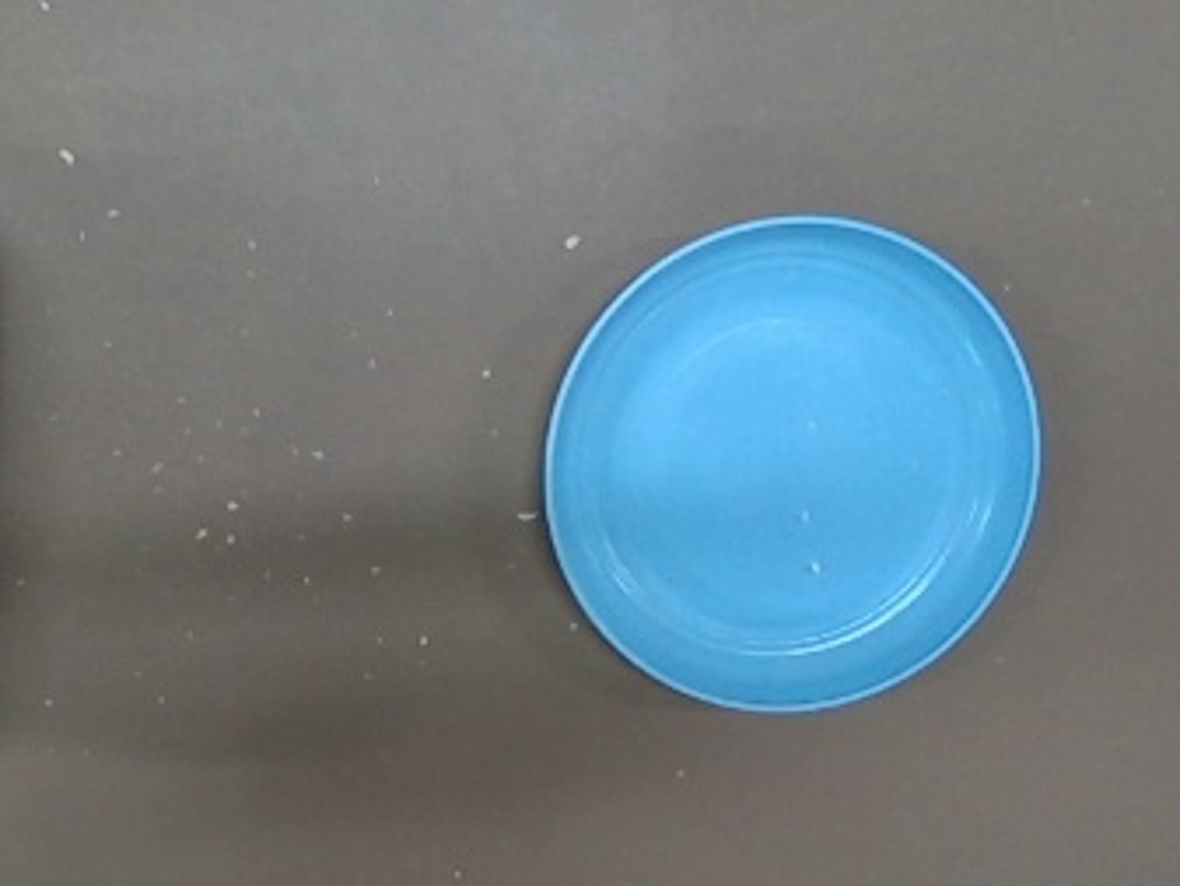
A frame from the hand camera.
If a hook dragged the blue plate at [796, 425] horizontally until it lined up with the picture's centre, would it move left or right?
Left
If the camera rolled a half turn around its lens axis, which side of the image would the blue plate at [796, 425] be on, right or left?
Left
